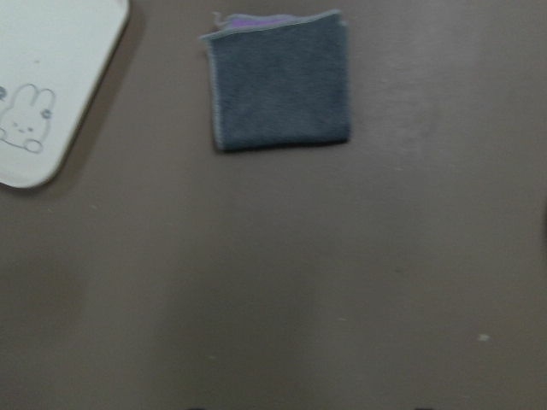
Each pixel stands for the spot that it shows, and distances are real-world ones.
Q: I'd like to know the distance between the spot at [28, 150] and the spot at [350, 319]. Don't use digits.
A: thirty-four centimetres
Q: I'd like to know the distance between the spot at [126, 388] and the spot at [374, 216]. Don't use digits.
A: twenty-six centimetres
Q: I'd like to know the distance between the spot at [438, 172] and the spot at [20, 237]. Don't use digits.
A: thirty-eight centimetres
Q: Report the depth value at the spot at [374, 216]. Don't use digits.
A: thirty-five centimetres
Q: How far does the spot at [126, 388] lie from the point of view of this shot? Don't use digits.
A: thirty-four centimetres
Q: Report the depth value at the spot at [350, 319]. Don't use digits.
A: thirty-three centimetres
